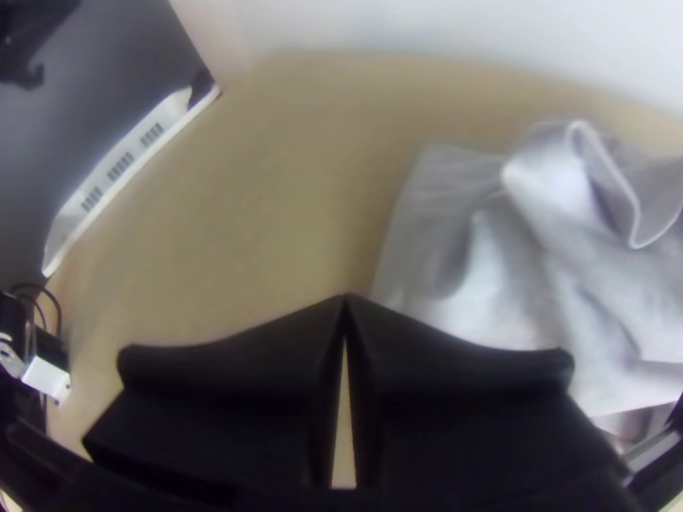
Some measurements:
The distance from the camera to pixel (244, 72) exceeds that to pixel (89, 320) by 681 millimeters.
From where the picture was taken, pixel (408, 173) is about 279 millimeters away.
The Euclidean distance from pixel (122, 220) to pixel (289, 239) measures 341 millimeters.
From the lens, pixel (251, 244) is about 298 millimeters away.
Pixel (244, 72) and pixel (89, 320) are 1016 millimeters apart.
